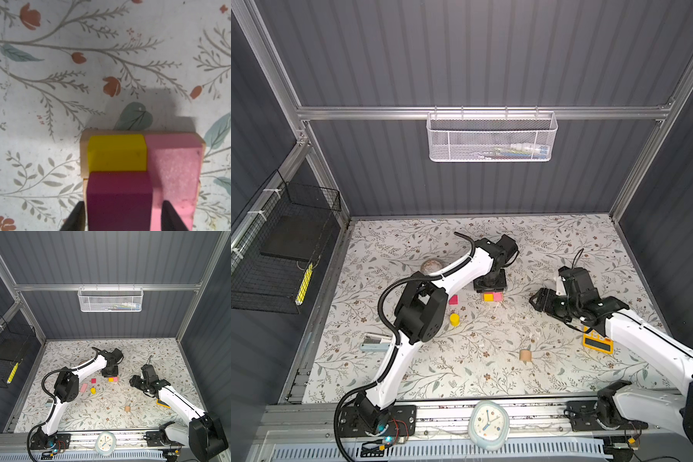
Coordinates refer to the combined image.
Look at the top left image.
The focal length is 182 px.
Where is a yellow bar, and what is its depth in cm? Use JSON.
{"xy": [116, 153], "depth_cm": 9.1}
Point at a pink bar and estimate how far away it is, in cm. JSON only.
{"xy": [175, 165], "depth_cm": 9.5}
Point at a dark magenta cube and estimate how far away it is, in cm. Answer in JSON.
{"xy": [119, 207], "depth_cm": 8.3}
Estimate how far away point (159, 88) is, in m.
0.11
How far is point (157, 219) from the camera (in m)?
0.10
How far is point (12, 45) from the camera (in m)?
0.10
